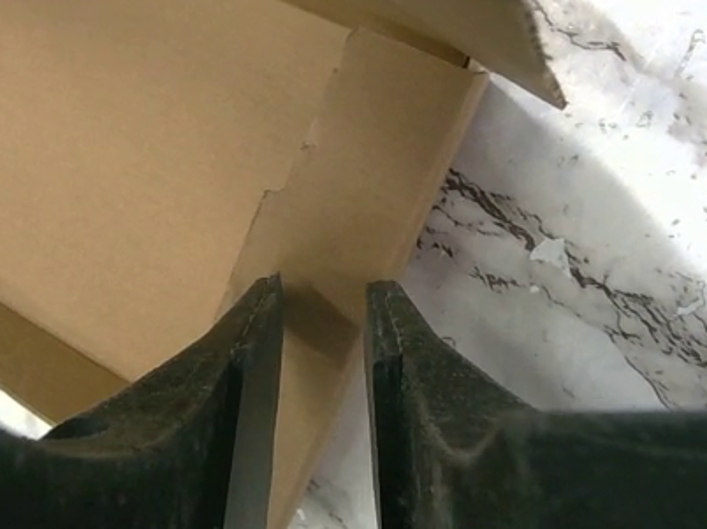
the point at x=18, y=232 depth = 238 mm.
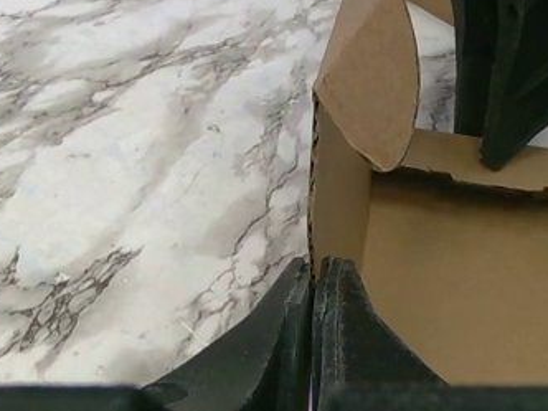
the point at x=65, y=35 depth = 475 mm.
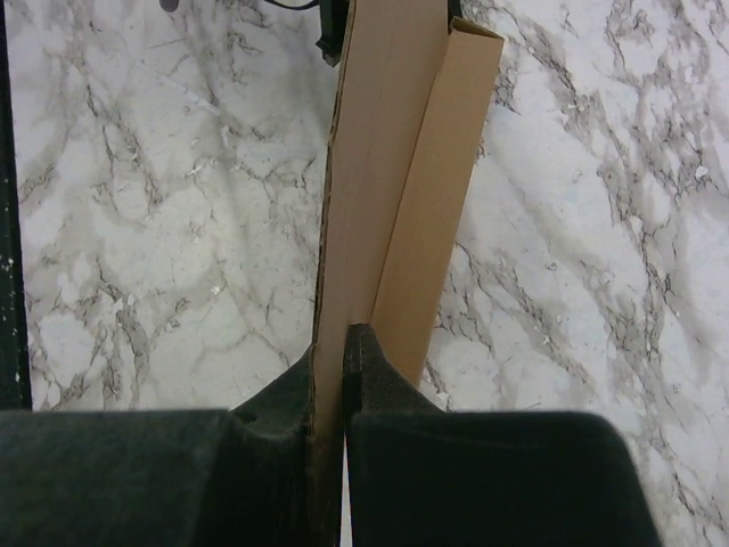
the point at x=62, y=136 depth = 372 mm.
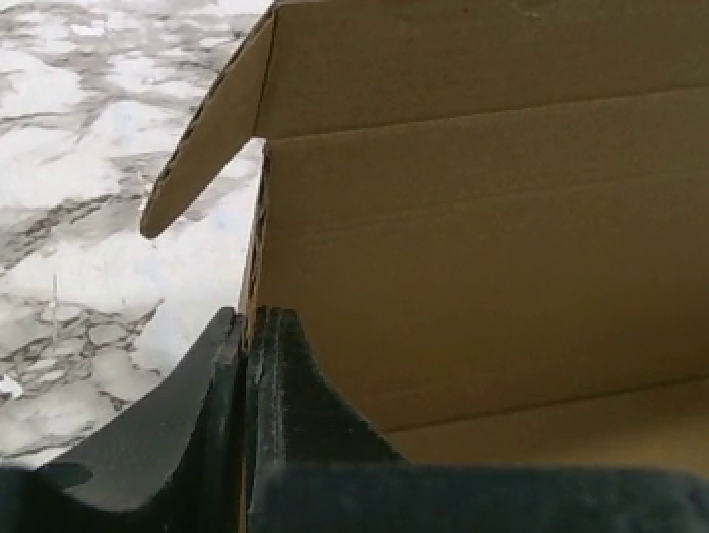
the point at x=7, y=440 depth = 244 mm.
